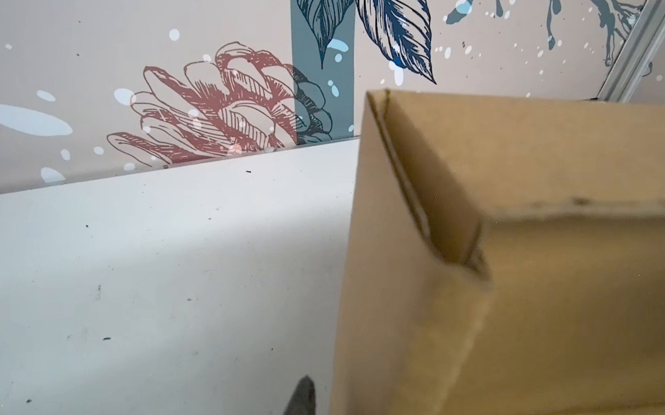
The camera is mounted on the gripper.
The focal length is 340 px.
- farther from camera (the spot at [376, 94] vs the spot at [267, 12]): spot at [267, 12]
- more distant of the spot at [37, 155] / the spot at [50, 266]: spot at [37, 155]
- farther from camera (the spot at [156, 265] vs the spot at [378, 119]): spot at [156, 265]
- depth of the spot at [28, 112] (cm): 36.2
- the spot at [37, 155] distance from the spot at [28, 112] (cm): 4.6
